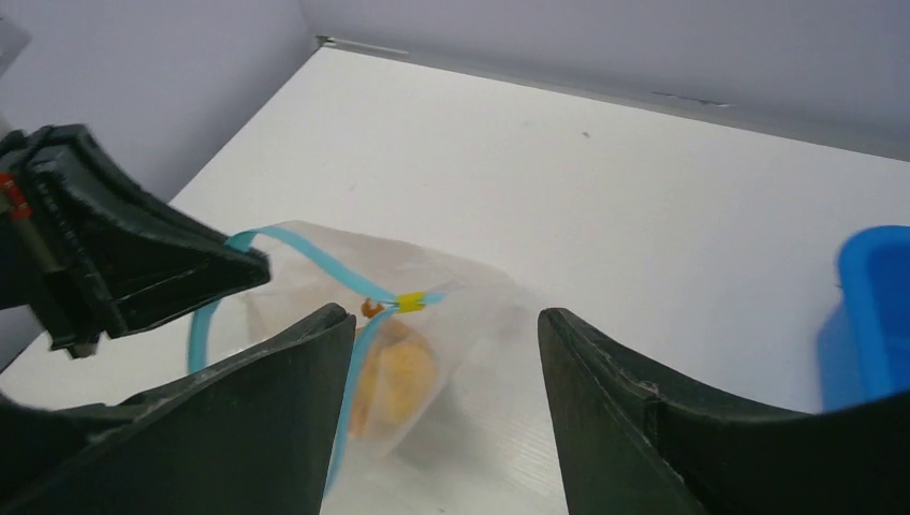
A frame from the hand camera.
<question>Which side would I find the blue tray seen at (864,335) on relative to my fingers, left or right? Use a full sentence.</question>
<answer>Aligning the TCP with the blue tray seen at (864,335) requires a shift to the right.</answer>
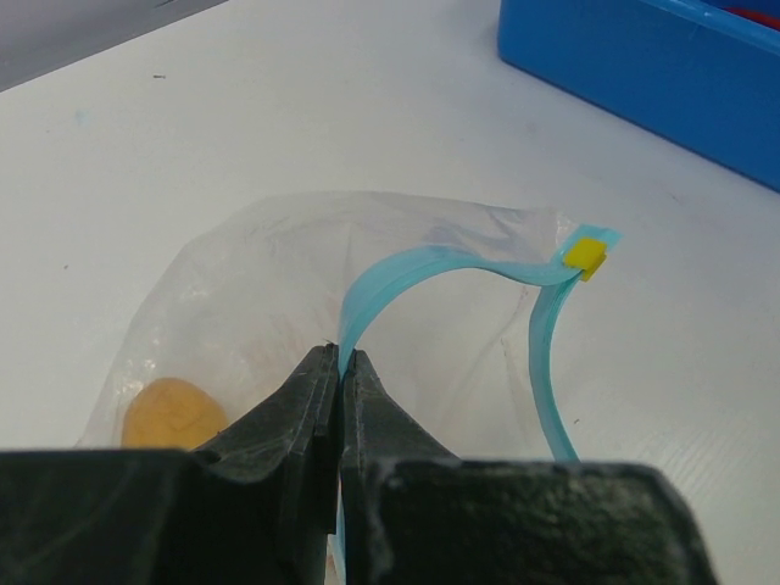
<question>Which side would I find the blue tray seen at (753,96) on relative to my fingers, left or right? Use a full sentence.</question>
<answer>Aligning the TCP with the blue tray seen at (753,96) requires a shift to the right.</answer>
